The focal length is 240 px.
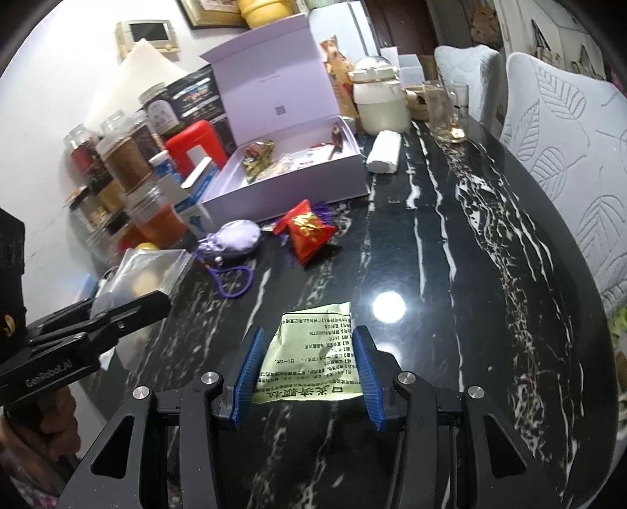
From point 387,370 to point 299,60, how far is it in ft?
1.71

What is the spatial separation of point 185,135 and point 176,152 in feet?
0.12

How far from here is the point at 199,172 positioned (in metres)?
0.32

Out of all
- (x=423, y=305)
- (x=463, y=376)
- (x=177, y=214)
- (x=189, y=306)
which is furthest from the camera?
(x=177, y=214)

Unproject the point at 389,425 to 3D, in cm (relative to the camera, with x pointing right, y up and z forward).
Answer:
(2.6, -5.0, 6.2)

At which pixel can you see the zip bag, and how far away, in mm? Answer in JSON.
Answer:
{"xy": [149, 270], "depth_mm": 149}

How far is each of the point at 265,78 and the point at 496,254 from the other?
19.39 inches

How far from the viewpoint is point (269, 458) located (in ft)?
0.43

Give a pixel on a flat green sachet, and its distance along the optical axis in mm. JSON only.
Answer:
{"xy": [310, 352], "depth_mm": 100}

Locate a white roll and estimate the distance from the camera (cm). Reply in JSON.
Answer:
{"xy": [384, 151], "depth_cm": 32.2}

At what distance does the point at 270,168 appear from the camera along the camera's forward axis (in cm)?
39.1

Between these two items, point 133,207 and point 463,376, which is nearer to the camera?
point 463,376

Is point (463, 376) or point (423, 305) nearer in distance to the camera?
point (463, 376)

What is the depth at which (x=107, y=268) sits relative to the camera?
0.37 m

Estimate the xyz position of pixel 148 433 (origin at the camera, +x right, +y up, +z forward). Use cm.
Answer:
(-4.8, -5.0, 4.7)

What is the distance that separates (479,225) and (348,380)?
0.22m

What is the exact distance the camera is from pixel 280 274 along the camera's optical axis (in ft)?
0.82

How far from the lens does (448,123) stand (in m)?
0.31

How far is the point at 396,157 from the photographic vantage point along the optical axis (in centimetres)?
31.6

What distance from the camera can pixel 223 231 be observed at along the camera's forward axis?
0.910 feet
